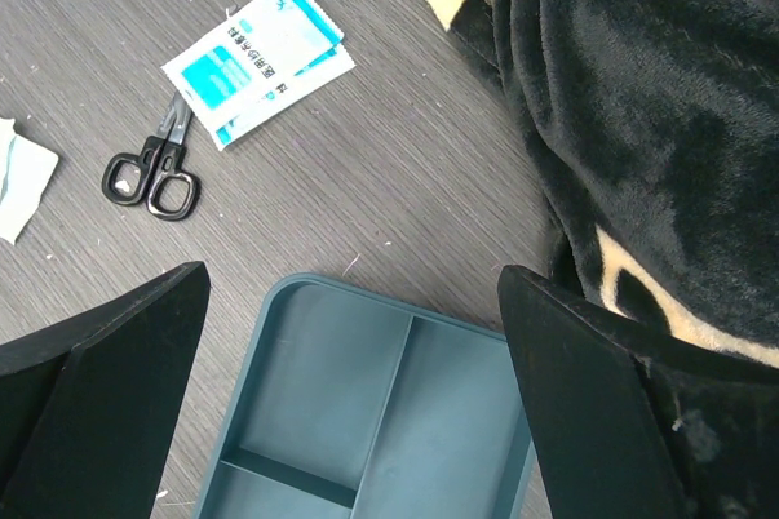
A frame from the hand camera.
Prompt: Does aligning the hand with the dark blue-teal divided tray @ 375,408 involve moving right?
Response: Yes.

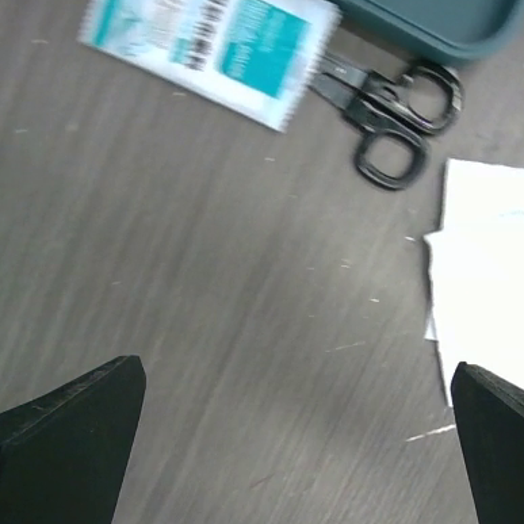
Prompt: Does aligning the hand with the darker blue-teal divided tray @ 443,22 involve moving right?
Response: Yes.

